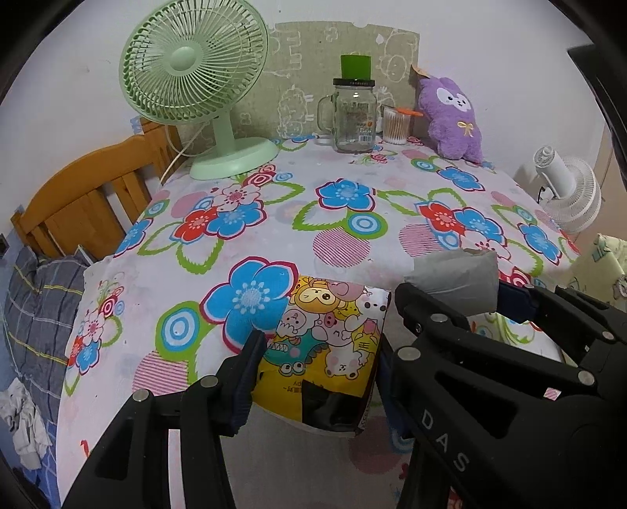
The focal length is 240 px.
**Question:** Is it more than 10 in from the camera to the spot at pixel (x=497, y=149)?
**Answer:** yes

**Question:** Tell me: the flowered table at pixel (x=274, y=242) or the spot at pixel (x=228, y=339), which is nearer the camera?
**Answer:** the spot at pixel (x=228, y=339)

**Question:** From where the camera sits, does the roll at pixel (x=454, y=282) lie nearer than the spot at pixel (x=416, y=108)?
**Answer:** yes

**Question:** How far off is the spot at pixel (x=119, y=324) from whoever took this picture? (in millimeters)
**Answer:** 174 mm

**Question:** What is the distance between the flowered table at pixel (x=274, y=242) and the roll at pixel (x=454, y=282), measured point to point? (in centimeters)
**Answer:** 17.2 cm

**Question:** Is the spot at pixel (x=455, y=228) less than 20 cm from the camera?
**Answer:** no

